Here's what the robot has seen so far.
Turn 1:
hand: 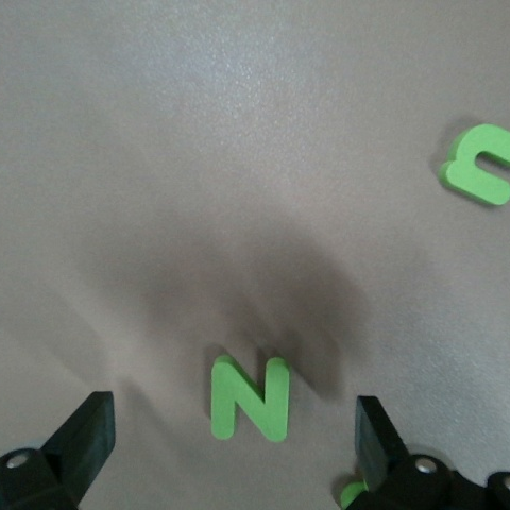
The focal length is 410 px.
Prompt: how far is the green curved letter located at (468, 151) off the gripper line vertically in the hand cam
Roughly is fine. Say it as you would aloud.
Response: Up by ten centimetres.

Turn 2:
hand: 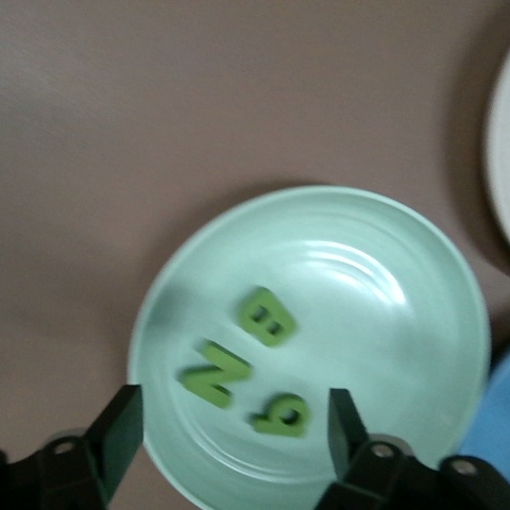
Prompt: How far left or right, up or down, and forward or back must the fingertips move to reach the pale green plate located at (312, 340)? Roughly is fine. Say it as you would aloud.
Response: Right by four centimetres, then up by one centimetre, then forward by eight centimetres.

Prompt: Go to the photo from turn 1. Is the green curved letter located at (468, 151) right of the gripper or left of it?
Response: Right.

